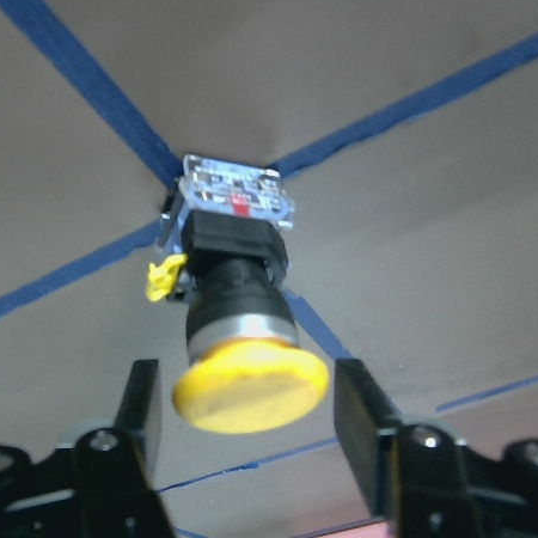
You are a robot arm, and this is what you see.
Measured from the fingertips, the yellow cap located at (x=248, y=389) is 0.9 cm away.
